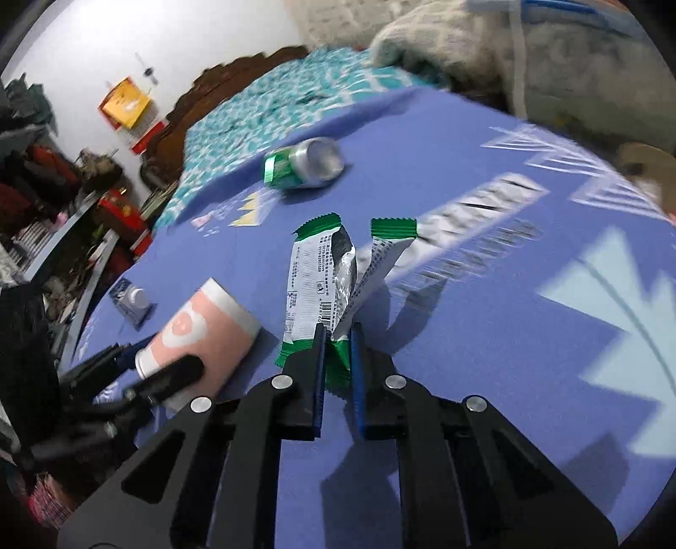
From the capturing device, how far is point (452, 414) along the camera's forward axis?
0.063m

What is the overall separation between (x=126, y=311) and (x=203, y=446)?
1.177ft

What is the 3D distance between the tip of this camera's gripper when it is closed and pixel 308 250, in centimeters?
6.0

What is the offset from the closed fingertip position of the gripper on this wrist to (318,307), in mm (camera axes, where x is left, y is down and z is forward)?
(11, -18, 4)

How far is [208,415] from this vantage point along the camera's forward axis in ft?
0.189

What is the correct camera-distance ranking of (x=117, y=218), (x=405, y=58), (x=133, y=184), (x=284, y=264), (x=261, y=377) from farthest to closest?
(x=133, y=184) > (x=117, y=218) > (x=405, y=58) > (x=284, y=264) > (x=261, y=377)

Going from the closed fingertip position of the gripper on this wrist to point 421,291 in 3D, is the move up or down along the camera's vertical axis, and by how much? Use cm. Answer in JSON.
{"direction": "up", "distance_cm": 2.5}

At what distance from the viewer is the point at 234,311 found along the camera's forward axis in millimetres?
161

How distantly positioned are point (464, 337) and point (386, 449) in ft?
0.236

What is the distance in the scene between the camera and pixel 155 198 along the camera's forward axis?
1654 mm

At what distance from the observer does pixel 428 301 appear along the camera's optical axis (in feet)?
0.494

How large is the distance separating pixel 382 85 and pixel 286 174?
1.609ft

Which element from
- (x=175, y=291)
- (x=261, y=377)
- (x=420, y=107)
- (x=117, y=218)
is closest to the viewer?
(x=261, y=377)

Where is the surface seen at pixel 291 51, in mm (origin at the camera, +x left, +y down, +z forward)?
(403, -1928, 1647)

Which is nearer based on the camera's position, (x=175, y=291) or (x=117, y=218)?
(x=175, y=291)

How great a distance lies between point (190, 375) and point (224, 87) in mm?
2314

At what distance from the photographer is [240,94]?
1.593 m

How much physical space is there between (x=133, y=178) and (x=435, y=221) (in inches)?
97.43

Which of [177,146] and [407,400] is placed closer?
[407,400]

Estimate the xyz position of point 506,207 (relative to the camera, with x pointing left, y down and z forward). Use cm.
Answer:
(-13.0, -4.9, 16.5)

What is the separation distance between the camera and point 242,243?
30.8 cm

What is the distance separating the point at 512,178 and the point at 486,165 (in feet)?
0.114

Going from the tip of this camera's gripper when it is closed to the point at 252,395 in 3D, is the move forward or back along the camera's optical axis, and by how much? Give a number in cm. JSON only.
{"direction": "back", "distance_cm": 6.1}

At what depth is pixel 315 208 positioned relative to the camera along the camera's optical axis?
283mm

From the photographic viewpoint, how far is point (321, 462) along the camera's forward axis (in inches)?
4.48

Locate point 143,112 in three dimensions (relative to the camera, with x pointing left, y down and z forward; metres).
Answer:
(1.612, -1.326, 1.407)

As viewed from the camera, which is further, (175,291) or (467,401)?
(175,291)
